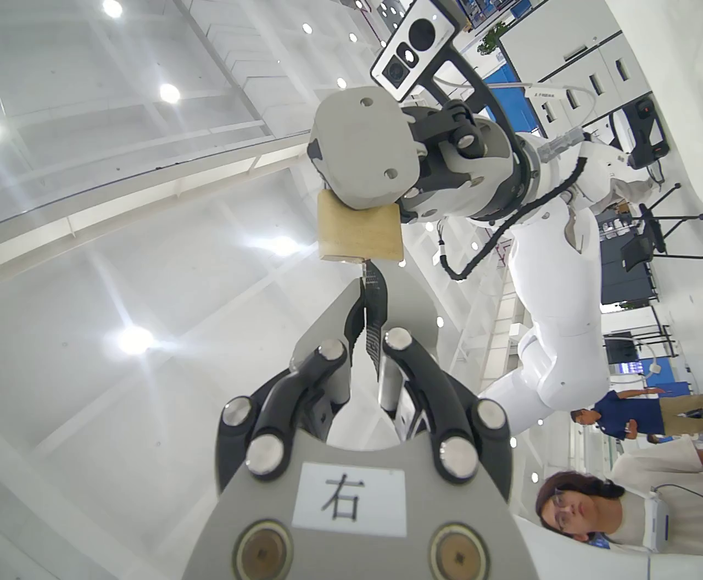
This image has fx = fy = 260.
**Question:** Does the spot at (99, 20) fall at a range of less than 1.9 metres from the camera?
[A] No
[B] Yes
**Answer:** [A]

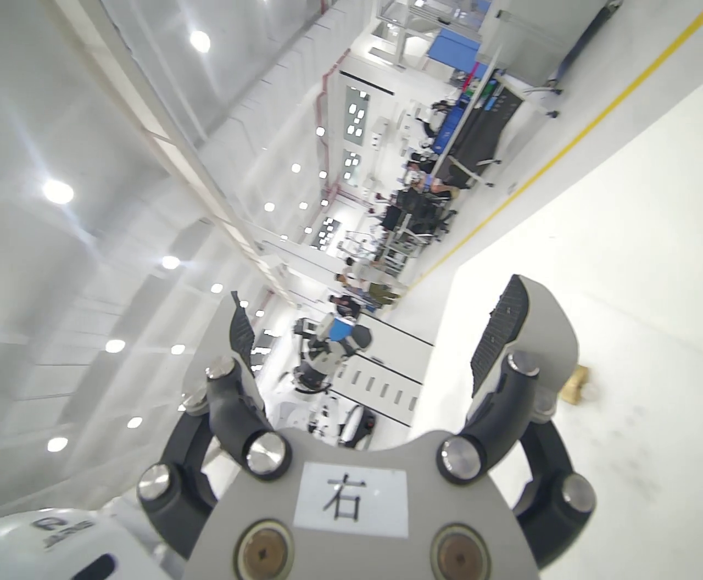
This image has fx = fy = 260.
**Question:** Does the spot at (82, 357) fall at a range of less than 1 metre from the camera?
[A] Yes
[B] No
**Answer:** [B]

